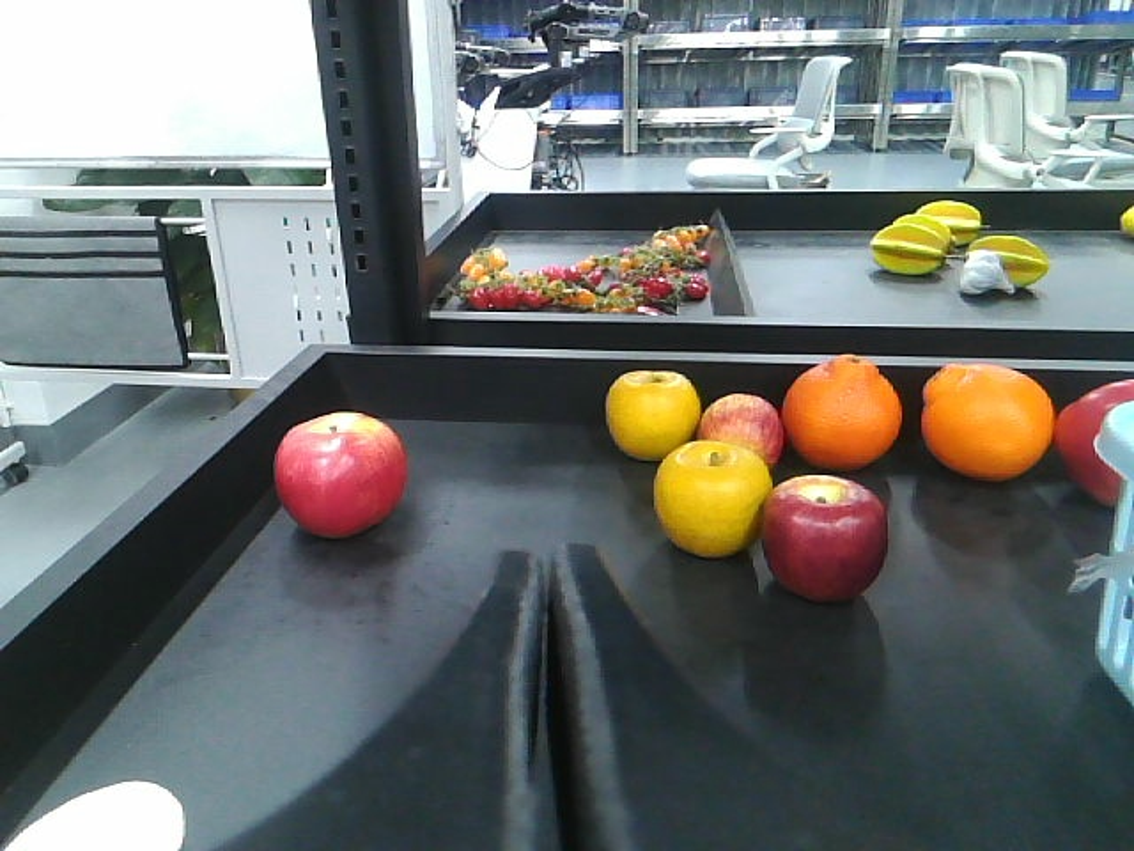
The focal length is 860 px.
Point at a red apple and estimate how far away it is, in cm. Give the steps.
Position in the image: (741, 417)
Edges: (706, 409), (784, 438)
Apparent size = sqrt((784 - 706)^2 + (438 - 409)^2) = 83 px
Physical size ≈ 6.8 cm
Distance = focal length * physical size / apparent size = 860 * 6.8 / 83 = 70.5 cm
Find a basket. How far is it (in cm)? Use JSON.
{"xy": [1117, 435], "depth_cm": 45.1}
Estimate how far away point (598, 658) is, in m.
0.09
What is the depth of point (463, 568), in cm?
62.4
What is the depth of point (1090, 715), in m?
0.48
